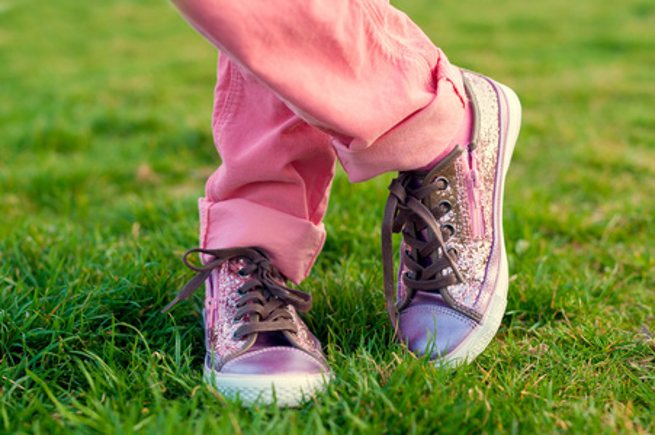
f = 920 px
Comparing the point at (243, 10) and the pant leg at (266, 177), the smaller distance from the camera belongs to the point at (243, 10).
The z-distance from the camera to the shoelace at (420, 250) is 56 centimetres.
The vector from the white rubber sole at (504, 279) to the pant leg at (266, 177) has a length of 16 centimetres.
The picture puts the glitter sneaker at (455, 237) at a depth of 56 centimetres.
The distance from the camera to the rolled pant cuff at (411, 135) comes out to 51 centimetres.
